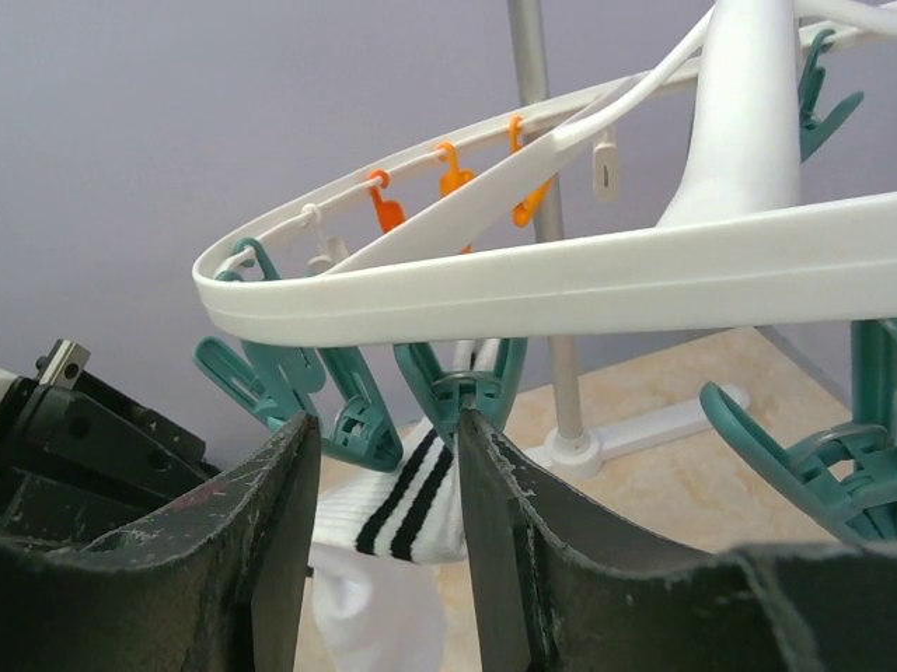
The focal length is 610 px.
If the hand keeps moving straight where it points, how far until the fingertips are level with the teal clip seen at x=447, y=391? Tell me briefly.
Approximately 1.7 centimeters.

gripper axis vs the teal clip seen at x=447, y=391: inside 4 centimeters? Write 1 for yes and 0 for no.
1

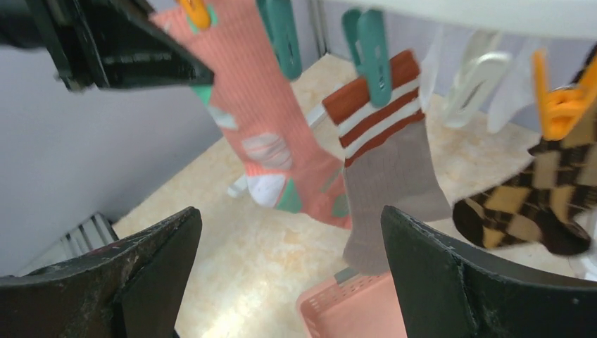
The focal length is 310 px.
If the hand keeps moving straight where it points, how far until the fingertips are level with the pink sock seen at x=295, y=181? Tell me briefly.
Approximately 12.9 centimeters.

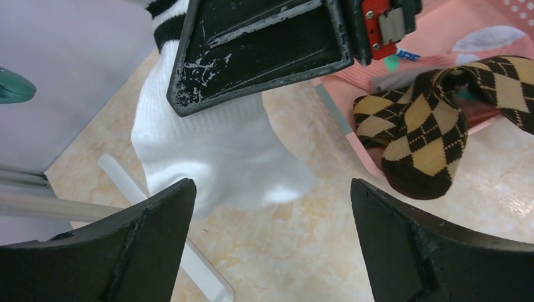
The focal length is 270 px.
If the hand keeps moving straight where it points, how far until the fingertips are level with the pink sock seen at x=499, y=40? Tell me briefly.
Approximately 25.3 centimeters.

